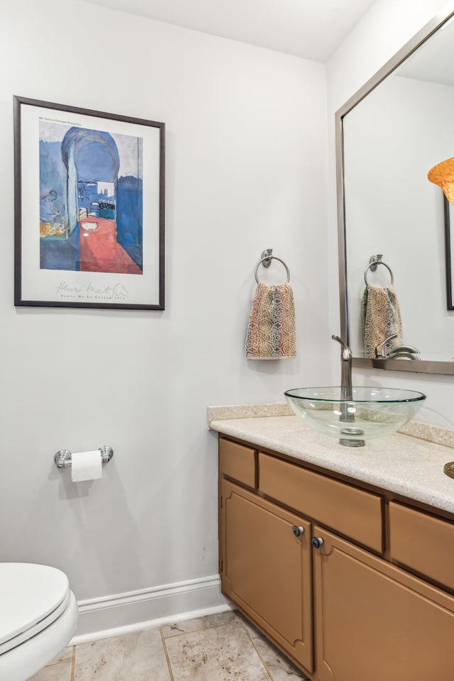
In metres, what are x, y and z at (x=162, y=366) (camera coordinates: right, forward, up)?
(-0.28, 1.83, -0.11)

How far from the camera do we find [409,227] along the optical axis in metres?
1.58

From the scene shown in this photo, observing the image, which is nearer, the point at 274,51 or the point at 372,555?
the point at 372,555

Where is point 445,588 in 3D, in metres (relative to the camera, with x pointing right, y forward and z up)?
(0.48, 0.93, -0.54)

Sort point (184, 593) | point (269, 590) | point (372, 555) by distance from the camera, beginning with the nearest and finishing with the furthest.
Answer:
point (372, 555)
point (269, 590)
point (184, 593)

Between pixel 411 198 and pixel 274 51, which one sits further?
pixel 274 51

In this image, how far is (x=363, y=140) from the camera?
1.85 metres

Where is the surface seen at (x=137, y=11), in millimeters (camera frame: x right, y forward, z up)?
(-379, 1790, 1388)

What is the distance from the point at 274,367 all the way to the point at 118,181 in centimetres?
107

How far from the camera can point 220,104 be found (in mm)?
1953

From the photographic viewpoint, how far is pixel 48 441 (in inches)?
65.6

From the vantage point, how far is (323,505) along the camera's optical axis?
1.27m

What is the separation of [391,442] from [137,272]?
1.19m

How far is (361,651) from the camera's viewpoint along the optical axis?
114 cm

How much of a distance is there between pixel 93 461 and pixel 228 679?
0.89 meters

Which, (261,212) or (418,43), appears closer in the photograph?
(418,43)

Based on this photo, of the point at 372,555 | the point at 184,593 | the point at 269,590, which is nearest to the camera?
the point at 372,555

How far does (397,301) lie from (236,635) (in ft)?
4.84

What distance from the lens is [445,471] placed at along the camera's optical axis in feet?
3.52

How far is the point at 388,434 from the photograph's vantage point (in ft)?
4.30

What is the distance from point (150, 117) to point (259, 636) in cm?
221

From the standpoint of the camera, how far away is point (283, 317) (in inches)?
76.0

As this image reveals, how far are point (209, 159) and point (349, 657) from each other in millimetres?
1911
